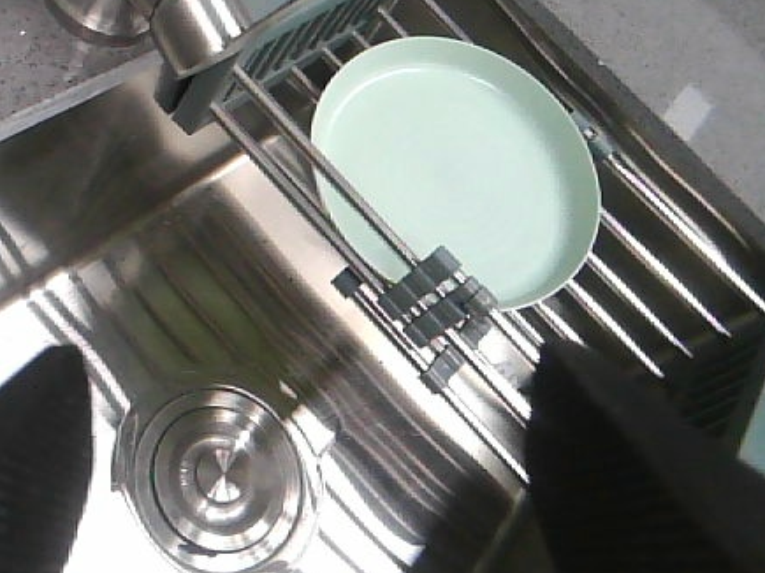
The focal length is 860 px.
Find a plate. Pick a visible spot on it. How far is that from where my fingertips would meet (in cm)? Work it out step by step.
Where the fingertips would meet: pixel (321, 400), depth ≈ 12.0 cm
Plate: pixel (459, 174), depth ≈ 55.0 cm
Ahead = object depth - fingertip depth = 55.0 - 12.0 = 43.0 cm
Right of the fingertips ≈ 8.9 cm
Down from the fingertips ≈ -3.6 cm
Total distance = √(ahead² + right² + down²) = √(43.0² + 8.9² + (-3.6)²) = 44.1 cm
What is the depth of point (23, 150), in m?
0.38
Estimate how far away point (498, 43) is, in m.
0.63
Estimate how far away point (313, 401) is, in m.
0.59
